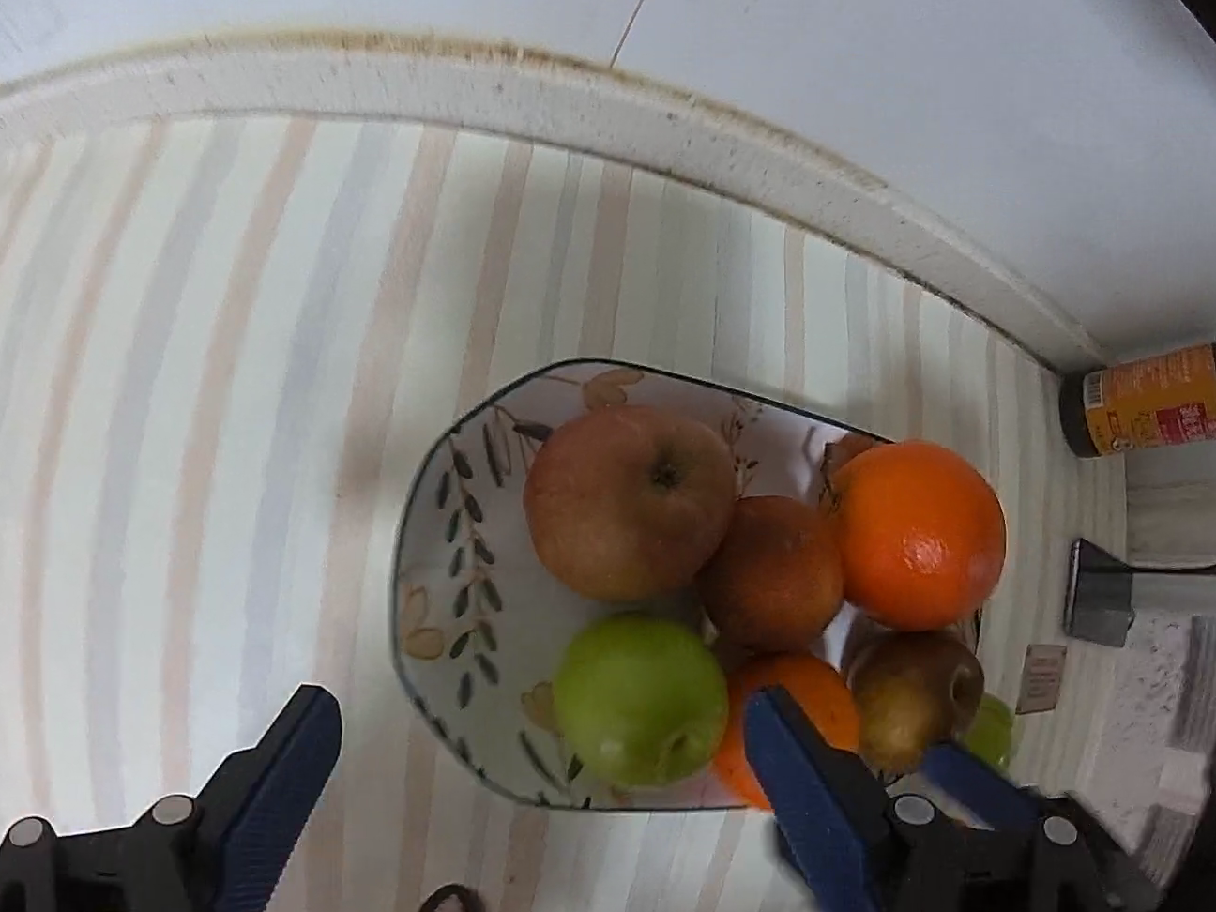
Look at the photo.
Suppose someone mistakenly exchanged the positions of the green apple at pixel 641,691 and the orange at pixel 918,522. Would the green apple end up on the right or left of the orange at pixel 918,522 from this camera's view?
Right.
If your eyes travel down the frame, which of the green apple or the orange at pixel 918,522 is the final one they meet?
The green apple.
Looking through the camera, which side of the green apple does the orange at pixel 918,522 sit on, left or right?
Right.
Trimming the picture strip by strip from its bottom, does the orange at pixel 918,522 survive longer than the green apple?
Yes.
